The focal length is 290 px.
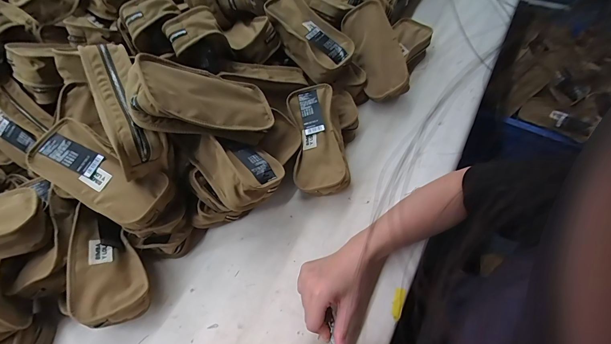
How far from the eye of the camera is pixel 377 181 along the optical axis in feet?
1.721

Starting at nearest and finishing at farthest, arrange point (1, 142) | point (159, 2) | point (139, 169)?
point (139, 169), point (159, 2), point (1, 142)

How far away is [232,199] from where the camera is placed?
0.388 m

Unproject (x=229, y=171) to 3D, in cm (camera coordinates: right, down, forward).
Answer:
(-9.9, 0.0, 37.9)

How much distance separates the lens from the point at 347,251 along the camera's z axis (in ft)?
1.348

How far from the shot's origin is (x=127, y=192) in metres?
0.403

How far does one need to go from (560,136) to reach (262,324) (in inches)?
38.71

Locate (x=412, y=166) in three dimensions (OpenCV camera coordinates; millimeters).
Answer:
(195, -11, 535)

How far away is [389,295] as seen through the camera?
42.1 cm

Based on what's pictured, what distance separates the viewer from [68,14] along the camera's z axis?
583 millimetres

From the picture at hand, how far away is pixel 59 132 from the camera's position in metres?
0.424

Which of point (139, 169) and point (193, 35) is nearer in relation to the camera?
point (139, 169)

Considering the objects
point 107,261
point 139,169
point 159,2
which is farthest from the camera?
point 159,2

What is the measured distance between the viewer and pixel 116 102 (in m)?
0.367

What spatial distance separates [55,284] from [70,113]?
256mm

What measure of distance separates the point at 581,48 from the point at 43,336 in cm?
149.2

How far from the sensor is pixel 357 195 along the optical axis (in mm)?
512

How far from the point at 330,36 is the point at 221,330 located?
535 millimetres

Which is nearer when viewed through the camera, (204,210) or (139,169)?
(139,169)

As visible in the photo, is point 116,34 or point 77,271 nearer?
point 77,271

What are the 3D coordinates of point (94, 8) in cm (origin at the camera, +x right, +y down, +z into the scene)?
(-44.6, -34.5, 62.1)

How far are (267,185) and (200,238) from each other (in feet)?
0.613

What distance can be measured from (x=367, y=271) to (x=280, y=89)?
13.52 inches
